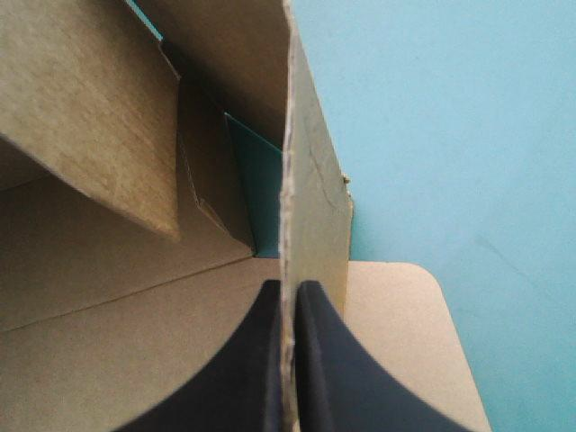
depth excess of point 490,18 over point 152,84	4.8 inches
